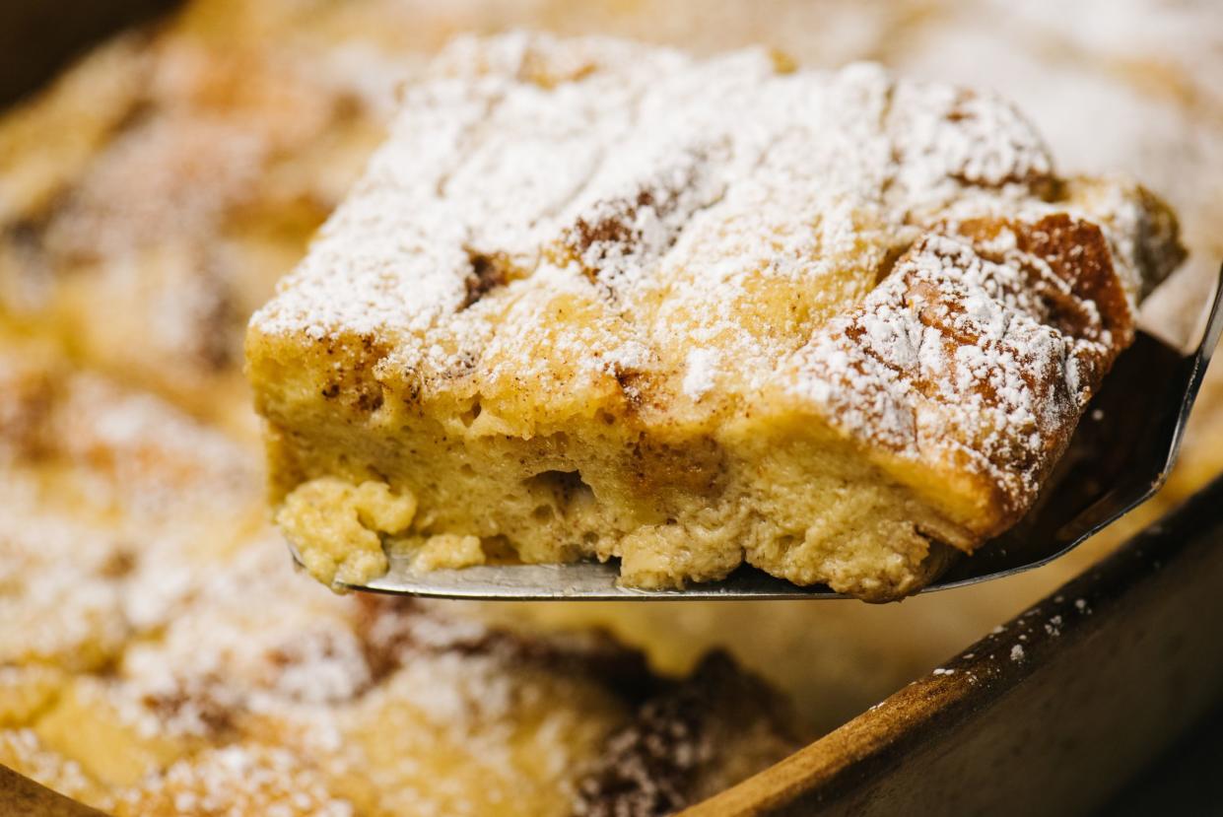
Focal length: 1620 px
<question>Need depth of the point at (485, 693) from the camera. I need it in cm.</question>
<answer>19.6</answer>
<question>Please tell me the depth of the slice of bread pudding as seen from the camera. I need it in cm.</question>
<answer>15.7</answer>
<question>Which one is more in the foreground, the point at (800, 437) or the point at (759, 702)?</question>
<answer>point at (800, 437)</answer>
<question>How far is the point at (1040, 219) from where the picture was taken? I need it in cm.</question>
<answer>16.6</answer>
<question>Give an estimate of the distance between the point at (1040, 219) and the slice of bread pudding at pixel (695, 320). I need it in cm.</question>
<answer>3.8</answer>
